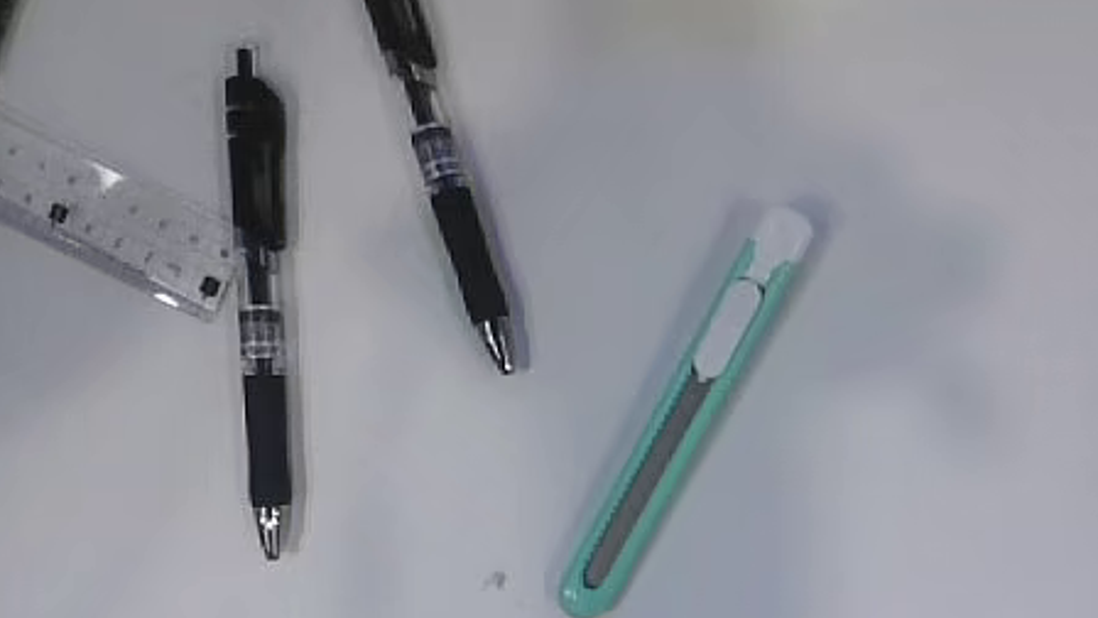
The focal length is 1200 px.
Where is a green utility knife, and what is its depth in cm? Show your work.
Pixel: (604, 567)
Opposite edges: (575, 617), (797, 213)
Apparent size = √((797 − 575)² + (617 − 213)²) = 461 px
Physical size ≈ 12.8 cm
Depth = focal length × physical size / apparent size = 1200 × 12.8 / 461 = 33.3 cm
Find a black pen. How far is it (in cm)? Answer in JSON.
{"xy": [457, 212], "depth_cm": 33.9}
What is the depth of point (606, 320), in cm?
34.4
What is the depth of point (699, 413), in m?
0.331
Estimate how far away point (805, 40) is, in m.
0.334
